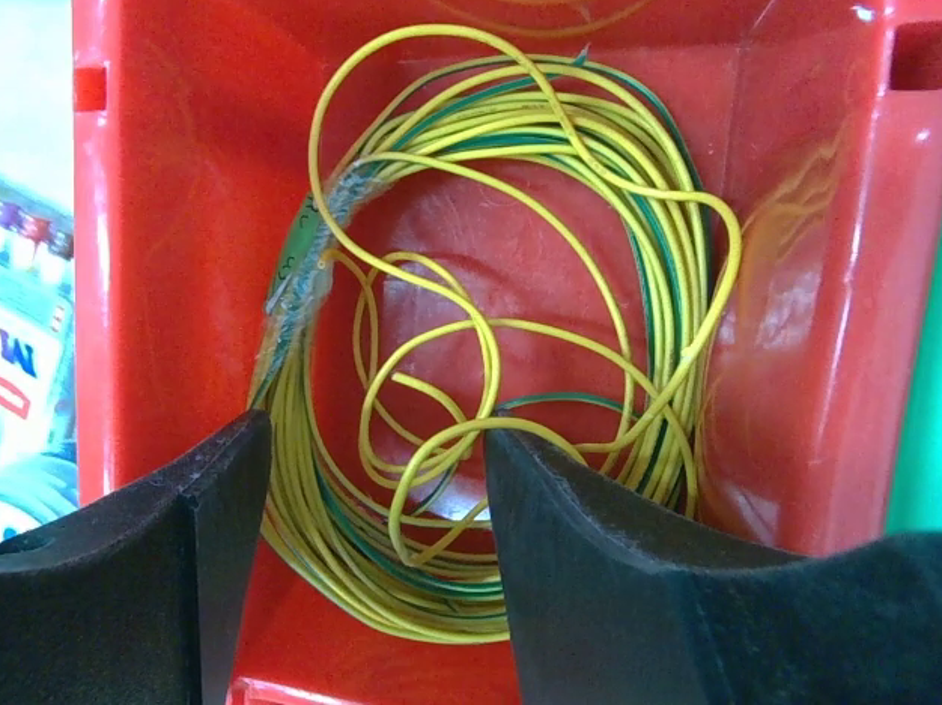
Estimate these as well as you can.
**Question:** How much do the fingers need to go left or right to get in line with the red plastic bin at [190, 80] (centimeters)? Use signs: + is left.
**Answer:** 3.3

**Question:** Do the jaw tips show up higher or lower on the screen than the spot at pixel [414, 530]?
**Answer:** higher

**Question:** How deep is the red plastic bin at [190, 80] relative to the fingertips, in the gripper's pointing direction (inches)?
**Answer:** 1.3

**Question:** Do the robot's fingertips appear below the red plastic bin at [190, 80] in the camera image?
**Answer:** yes

